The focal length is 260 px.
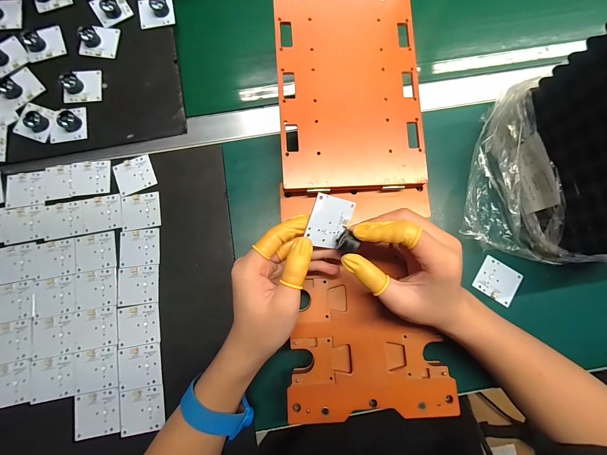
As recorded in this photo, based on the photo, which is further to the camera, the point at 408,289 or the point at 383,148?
the point at 383,148

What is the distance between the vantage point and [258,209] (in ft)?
1.104

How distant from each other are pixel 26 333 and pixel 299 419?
0.316 m

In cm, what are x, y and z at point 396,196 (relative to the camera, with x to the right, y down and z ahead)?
(10.8, -3.6, 30.4)

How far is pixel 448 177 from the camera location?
0.347 m

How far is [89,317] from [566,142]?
550 mm

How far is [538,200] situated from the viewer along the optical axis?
30.4cm

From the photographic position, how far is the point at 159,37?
0.361 metres

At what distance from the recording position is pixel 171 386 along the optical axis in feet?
0.959

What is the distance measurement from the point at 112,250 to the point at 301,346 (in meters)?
0.250

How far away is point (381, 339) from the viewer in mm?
274

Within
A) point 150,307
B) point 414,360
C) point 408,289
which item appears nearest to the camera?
point 408,289

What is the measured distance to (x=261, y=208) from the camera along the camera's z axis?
0.338m

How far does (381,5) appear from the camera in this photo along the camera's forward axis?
305mm

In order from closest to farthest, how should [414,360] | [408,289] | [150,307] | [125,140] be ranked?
[408,289] < [414,360] < [150,307] < [125,140]

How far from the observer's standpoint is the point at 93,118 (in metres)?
0.348

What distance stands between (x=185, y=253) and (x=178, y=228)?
1.25 inches

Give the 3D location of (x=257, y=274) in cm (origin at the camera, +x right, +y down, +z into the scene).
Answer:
(-3.8, 3.8, 21.4)

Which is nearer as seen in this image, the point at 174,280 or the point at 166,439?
the point at 166,439

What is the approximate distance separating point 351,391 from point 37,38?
22.75 inches

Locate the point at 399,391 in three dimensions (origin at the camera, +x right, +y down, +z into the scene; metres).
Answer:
(0.096, 0.164, 0.264)

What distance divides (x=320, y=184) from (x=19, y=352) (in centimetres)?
37.9

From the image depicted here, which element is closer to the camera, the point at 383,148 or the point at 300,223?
the point at 300,223
